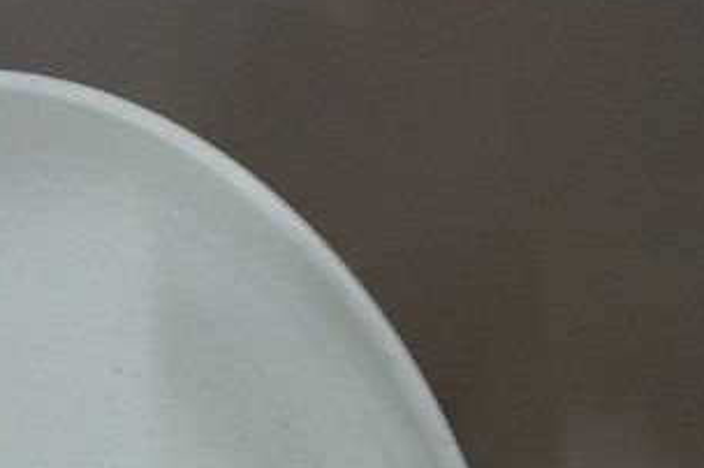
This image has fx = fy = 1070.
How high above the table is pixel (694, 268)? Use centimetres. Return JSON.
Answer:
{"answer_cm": 0.0}
